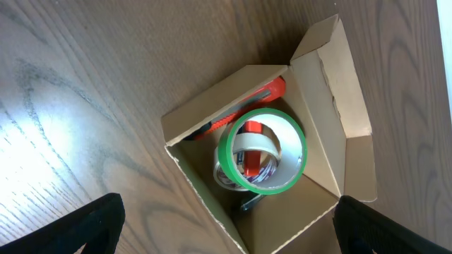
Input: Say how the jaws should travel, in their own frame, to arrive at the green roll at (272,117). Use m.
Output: 0.048 right, 0.027 down, 0.156 forward
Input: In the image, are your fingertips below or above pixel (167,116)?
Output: below
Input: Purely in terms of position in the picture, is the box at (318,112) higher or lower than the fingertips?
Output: higher
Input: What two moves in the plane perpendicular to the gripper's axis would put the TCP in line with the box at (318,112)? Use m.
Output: 0.108 right, 0.032 down
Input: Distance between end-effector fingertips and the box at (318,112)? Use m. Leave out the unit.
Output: 0.214
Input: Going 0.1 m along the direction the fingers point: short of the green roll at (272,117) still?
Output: yes
